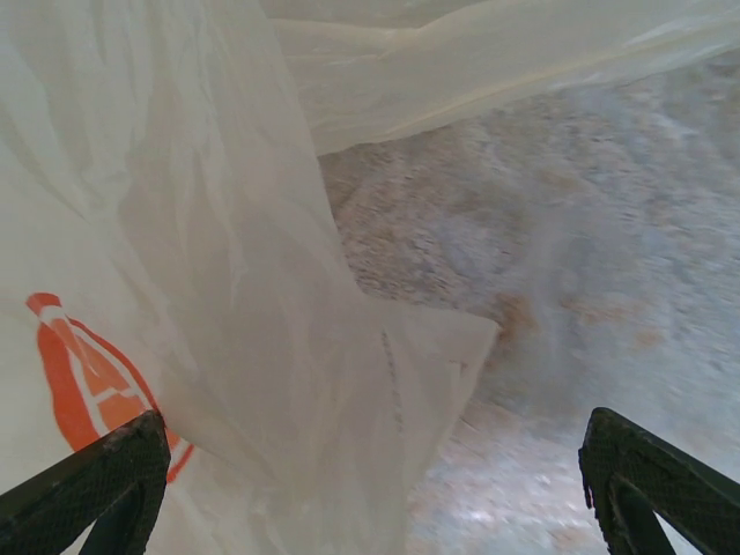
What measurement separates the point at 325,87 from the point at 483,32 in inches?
1.76

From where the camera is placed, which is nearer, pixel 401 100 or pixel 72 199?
pixel 401 100

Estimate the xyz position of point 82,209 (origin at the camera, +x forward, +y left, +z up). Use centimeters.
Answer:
(14.5, 9.2, 2.3)

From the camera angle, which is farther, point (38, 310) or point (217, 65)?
point (38, 310)

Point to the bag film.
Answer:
[208, 231]

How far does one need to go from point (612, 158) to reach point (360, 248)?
6.9cm

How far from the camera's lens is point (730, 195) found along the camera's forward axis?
10.8 centimetres

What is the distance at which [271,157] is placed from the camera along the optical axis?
5.18 inches

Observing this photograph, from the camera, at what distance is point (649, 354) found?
115mm

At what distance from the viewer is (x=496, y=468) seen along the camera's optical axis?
0.125m

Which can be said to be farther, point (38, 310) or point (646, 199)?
point (38, 310)

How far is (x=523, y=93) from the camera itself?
0.116 metres

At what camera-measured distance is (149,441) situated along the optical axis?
0.089 meters

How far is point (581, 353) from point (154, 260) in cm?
12.7

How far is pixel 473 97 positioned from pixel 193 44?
0.080 meters

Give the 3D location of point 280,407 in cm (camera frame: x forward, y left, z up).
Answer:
(13.8, 2.7, -3.9)

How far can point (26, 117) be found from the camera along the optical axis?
0.476ft

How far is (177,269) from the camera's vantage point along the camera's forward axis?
0.459 ft
